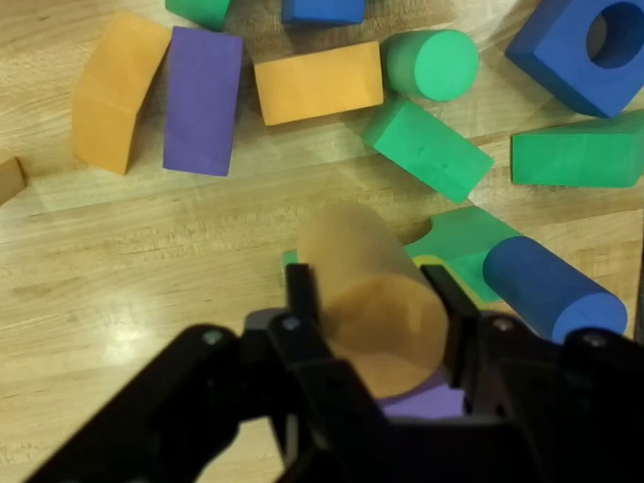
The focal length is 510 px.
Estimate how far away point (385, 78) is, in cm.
33.1
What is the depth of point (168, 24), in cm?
32.7
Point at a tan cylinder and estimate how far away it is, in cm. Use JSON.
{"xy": [384, 322], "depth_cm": 14.3}
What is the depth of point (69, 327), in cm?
39.5
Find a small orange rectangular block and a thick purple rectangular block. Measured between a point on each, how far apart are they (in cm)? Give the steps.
Small orange rectangular block: pixel (319, 83), depth ~ 30.7 cm
Thick purple rectangular block: pixel (204, 52), depth ~ 26.3 cm
Offset in the image plane ~ 6.3 cm
Depth offset = 30.7 - 26.3 = 4.4 cm
Straight-line distance = sqrt(offset in the image plane**2 + depth offset**2) = sqrt(6.3**2 + 4.4**2) = 7.7 cm
